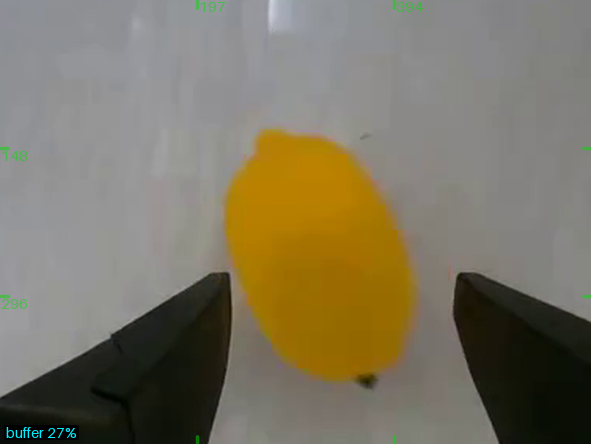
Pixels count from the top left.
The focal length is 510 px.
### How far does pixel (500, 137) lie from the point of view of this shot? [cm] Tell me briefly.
About 16.4 cm.

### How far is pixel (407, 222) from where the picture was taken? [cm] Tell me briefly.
I'd estimate 16.1 cm.

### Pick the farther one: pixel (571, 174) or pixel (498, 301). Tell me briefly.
Pixel (571, 174) is more distant.

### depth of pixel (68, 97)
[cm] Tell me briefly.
About 16.8 cm from the camera.

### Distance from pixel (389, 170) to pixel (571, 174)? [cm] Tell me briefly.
It's about 5.9 cm.

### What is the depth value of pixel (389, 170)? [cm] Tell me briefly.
It's about 16.3 cm away.

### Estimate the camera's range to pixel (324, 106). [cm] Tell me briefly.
About 16.6 cm from the camera.

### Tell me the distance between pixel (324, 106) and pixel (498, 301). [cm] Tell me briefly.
Around 9.7 cm.

